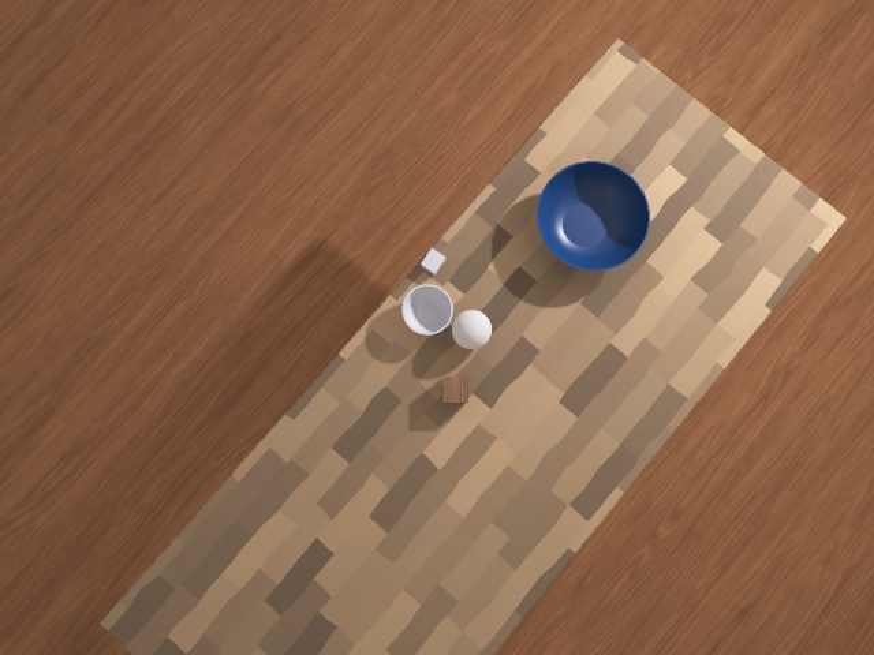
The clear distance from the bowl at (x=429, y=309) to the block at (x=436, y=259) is 28 millimetres.
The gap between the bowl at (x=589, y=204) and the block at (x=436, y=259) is 164 millimetres.
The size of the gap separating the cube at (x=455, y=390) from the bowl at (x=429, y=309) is 73 millimetres.
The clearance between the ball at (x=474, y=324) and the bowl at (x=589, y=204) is 152 millimetres.
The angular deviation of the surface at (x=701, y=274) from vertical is 90°.
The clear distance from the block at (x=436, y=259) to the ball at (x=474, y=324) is 85 millimetres.
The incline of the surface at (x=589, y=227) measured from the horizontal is 0°.
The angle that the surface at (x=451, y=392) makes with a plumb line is 90°.
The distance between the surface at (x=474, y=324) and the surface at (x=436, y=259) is 140 millimetres.
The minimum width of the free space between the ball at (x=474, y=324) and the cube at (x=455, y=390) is 46 millimetres.
